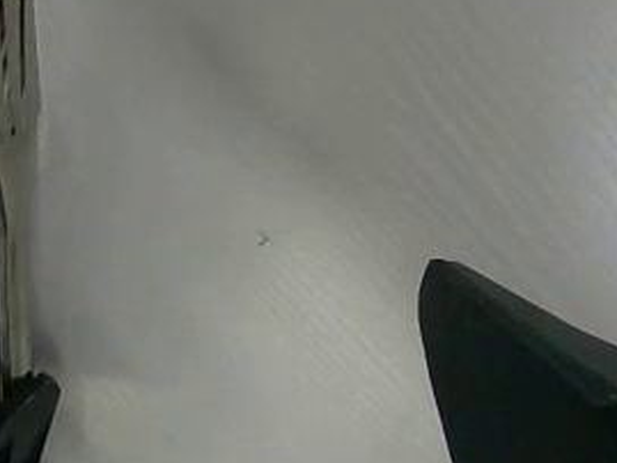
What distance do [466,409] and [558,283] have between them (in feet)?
0.546

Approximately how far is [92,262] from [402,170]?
0.381 feet

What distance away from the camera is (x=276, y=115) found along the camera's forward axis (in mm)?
286

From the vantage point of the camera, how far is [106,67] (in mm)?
291

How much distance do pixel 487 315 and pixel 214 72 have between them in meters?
0.181

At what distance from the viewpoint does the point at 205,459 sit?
342mm

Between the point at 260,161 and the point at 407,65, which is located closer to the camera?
the point at 407,65

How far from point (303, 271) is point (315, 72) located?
68 millimetres

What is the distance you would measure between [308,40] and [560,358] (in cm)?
18.8

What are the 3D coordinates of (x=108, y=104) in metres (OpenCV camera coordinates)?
(-0.067, -0.043, 0.296)

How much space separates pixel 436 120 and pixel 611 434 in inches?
7.68

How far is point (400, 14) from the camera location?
0.266 meters

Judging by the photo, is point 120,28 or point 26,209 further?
point 26,209

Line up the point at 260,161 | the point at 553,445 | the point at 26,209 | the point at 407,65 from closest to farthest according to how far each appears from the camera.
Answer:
1. the point at 553,445
2. the point at 407,65
3. the point at 260,161
4. the point at 26,209

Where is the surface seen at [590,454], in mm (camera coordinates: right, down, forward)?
(27, 22, 93)

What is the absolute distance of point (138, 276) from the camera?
1.043ft

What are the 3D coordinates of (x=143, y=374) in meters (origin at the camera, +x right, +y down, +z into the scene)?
(-0.062, 0.053, 0.333)

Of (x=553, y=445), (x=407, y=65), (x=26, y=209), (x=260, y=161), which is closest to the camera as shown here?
(x=553, y=445)

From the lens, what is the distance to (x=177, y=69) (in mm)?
286

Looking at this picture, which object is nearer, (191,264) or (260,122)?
(260,122)

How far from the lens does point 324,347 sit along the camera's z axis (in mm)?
314

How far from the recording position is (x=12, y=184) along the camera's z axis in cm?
30.6

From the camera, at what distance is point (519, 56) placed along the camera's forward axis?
0.265m
